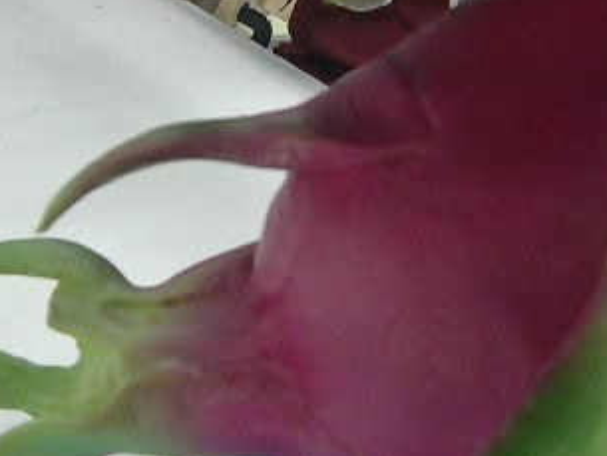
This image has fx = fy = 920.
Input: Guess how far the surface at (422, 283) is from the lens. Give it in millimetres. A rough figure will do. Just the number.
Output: 119
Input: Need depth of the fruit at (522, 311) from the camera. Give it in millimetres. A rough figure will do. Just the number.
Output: 115
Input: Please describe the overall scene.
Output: A close-up view shows a deep pink dragon fruit with green-tipped scales, filling most of the photo. A plain white surface lies behind it on the left. At the top edge, some dark red material and a few indistinct dark and pale items are partly visible.
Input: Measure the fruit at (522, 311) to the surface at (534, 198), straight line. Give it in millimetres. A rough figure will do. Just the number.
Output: 14
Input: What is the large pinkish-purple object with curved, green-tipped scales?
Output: A dragon fruit
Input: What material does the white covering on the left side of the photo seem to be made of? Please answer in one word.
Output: Fabric
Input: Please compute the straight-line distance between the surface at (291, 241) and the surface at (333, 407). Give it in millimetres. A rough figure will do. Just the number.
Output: 23
